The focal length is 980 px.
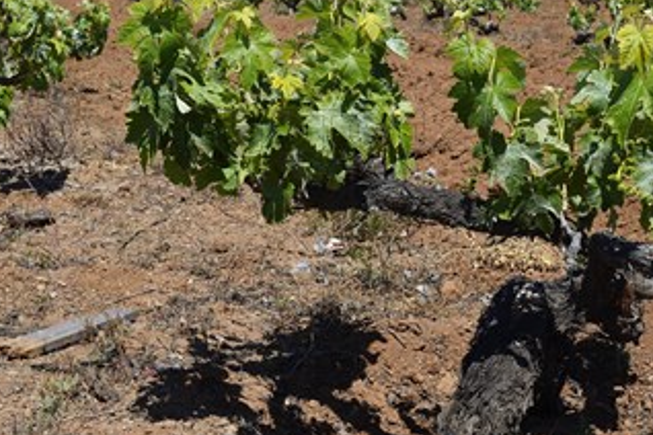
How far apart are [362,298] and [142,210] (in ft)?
9.17

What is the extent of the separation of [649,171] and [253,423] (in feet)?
7.47

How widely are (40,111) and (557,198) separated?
9291 mm

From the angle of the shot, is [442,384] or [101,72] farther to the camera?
[101,72]

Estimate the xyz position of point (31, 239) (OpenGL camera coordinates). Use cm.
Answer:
(-222, -16, -761)

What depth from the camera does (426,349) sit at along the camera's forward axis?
543 cm

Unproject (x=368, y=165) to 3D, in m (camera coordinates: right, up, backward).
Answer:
(0.22, 0.28, -5.19)

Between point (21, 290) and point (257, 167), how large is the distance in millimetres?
2743

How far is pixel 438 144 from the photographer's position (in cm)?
979

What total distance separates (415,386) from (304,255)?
2.15m

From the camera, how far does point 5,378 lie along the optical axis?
5285mm

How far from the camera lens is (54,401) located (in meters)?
4.97

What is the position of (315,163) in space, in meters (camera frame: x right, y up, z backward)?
(-0.05, 0.24, -4.38)

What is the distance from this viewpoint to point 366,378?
523 centimetres

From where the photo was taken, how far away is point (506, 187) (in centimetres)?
406

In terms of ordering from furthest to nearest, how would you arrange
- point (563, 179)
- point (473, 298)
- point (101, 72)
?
point (101, 72) → point (473, 298) → point (563, 179)

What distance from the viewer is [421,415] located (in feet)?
16.4

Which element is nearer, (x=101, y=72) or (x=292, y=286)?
(x=292, y=286)

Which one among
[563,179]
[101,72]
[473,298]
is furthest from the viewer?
[101,72]

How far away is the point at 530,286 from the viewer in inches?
196

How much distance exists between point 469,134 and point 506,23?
10661mm

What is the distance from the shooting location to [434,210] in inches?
210

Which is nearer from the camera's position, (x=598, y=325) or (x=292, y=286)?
(x=598, y=325)
